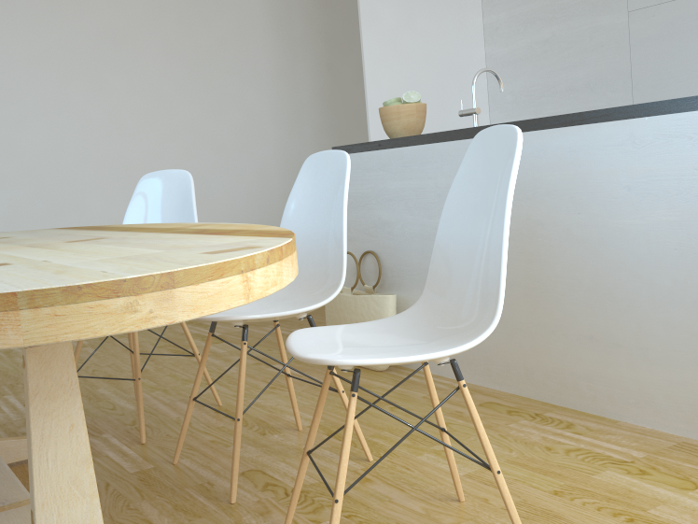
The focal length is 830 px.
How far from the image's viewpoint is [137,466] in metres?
2.49

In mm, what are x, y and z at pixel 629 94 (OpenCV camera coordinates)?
(1513, -904, 4524)

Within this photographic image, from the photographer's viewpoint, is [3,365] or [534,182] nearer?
[534,182]

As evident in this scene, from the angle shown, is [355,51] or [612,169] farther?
[355,51]

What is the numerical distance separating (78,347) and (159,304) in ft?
6.70

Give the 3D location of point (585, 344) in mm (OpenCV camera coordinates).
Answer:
(747, 259, 2660)

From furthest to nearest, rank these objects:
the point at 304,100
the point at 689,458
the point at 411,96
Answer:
1. the point at 304,100
2. the point at 411,96
3. the point at 689,458

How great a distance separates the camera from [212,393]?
329cm

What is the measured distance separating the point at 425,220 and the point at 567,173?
737 mm

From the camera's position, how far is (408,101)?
136 inches

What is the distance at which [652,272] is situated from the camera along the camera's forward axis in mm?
2418

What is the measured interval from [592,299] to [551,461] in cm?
58

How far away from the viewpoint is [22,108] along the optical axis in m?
5.08

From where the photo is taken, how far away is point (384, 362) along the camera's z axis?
5.13 ft

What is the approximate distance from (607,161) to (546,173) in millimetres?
242

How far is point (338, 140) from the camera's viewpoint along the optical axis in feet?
21.0

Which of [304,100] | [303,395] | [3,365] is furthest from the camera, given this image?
[304,100]

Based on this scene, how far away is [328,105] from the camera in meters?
6.33

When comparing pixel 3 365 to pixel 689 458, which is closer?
pixel 689 458

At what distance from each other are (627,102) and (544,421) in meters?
2.51

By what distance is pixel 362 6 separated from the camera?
15.9 feet

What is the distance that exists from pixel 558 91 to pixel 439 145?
2097 mm

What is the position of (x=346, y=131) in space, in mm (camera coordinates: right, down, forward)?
(-19, -1020, 6432)
